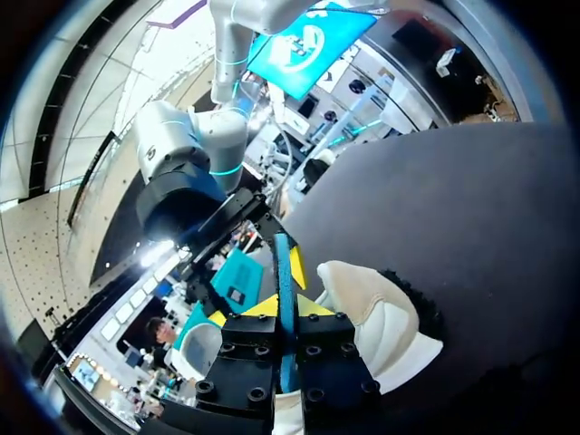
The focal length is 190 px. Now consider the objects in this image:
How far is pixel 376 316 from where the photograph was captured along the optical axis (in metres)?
0.094

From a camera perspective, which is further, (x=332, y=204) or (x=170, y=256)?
(x=170, y=256)

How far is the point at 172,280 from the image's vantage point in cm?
500.4

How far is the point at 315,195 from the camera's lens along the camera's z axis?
822mm

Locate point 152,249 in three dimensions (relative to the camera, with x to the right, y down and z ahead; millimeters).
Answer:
(-4355, 892, 4995)

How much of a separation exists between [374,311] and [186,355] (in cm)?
13.7

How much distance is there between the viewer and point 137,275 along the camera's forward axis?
469.4 cm

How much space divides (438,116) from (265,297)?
6.553ft

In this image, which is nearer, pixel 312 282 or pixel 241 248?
pixel 312 282

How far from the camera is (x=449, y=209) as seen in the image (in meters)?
0.176

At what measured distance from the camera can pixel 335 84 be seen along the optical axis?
3206 mm

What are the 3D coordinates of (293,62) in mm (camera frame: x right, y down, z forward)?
(36, -1233, 1112)

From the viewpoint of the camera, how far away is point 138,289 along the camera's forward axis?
457.2 centimetres

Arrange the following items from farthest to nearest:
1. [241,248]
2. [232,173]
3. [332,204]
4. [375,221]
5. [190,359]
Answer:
[241,248] → [332,204] → [232,173] → [375,221] → [190,359]

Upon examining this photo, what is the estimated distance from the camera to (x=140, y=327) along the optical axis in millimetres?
3794

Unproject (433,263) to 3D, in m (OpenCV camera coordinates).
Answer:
(0.157, 0.045, 0.160)

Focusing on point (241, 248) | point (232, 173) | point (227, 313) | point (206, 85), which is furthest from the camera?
point (206, 85)

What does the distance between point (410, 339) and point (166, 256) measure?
6.475 metres

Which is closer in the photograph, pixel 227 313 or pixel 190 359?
pixel 190 359

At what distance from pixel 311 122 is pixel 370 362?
5.466 m

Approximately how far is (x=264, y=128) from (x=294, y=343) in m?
6.448

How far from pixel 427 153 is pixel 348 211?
229mm

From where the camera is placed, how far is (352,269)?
115 mm
